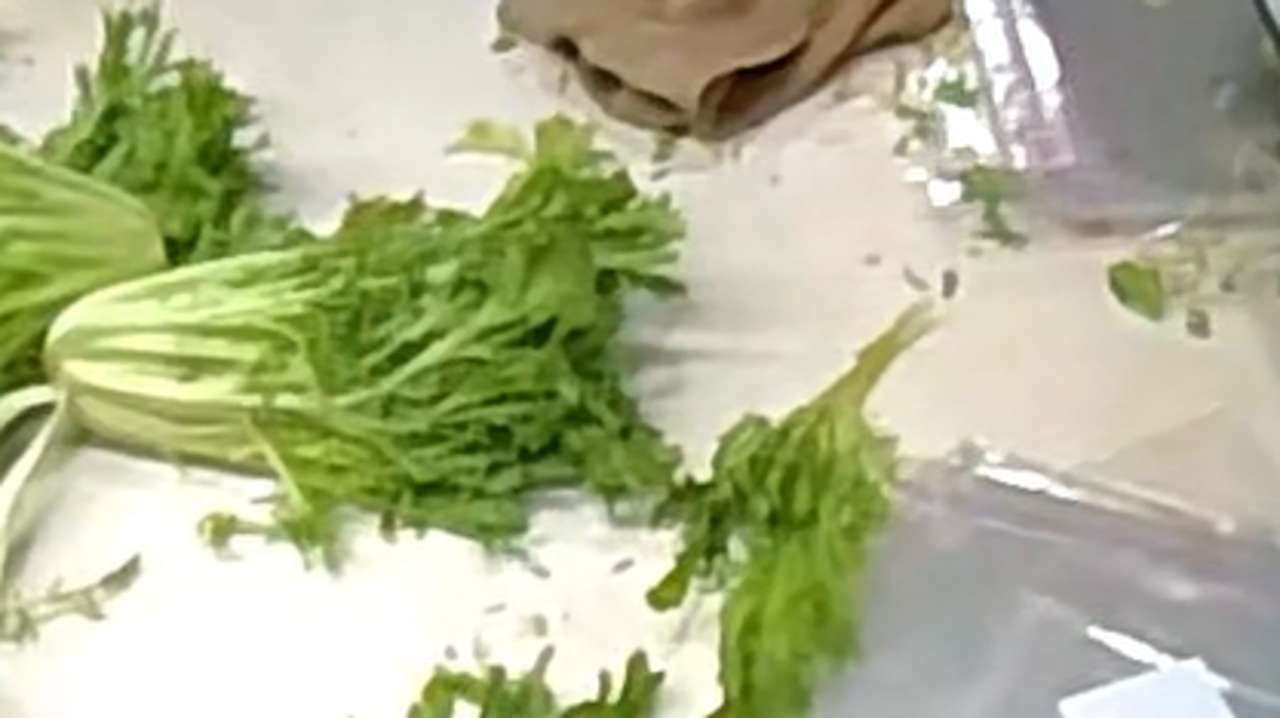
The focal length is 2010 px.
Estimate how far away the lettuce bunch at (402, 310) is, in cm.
83.6
